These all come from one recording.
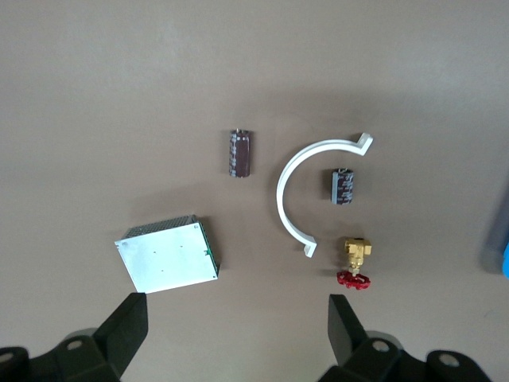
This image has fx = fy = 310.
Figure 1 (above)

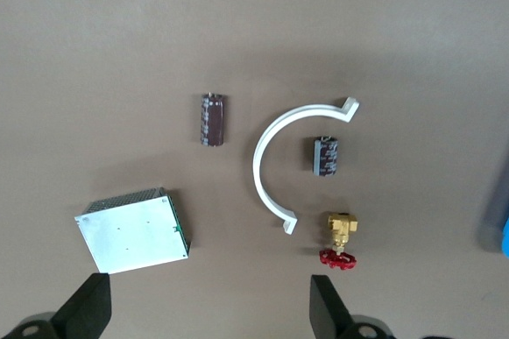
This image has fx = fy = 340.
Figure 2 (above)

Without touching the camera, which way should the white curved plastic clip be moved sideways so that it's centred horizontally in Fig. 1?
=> left
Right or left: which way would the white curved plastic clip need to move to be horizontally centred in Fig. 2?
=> left
